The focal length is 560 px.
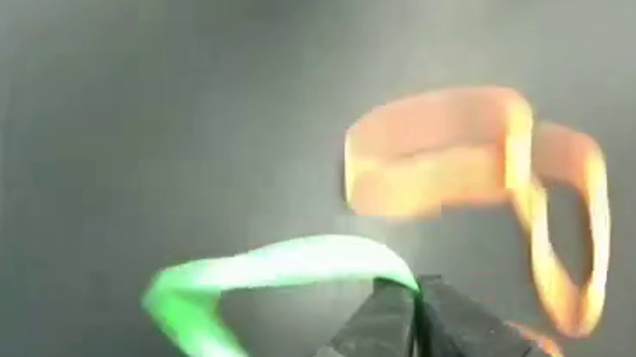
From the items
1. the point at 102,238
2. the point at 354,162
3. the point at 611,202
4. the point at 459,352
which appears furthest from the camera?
the point at 611,202

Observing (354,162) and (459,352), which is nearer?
(459,352)

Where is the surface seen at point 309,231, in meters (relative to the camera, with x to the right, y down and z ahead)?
(-0.002, 0.018, 0.186)

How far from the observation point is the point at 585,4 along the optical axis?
9.18 inches

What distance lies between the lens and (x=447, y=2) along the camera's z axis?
0.712ft

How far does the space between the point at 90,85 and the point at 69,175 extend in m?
0.029

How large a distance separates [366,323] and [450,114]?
5.53 inches

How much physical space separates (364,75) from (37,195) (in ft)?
0.369

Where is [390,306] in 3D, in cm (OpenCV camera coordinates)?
(1.2, 2.0, 8.7)

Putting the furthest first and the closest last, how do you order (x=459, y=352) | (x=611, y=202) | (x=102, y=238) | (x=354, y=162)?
(x=611, y=202) → (x=354, y=162) → (x=102, y=238) → (x=459, y=352)

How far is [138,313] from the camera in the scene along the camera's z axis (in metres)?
0.170

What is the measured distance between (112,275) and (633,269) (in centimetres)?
19.1

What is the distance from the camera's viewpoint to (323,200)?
0.189m

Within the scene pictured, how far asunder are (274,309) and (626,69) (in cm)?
17.9

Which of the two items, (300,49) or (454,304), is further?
(300,49)

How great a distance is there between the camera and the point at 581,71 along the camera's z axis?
225mm

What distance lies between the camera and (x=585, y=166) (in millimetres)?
216

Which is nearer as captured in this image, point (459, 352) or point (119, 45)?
point (459, 352)

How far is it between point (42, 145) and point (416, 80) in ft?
0.413

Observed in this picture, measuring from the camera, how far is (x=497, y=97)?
0.213 meters

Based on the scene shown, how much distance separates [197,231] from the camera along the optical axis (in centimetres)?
17.8

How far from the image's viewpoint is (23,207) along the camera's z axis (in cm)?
16.9

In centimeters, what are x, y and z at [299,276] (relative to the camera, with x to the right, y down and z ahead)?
(-0.6, 3.2, 18.3)
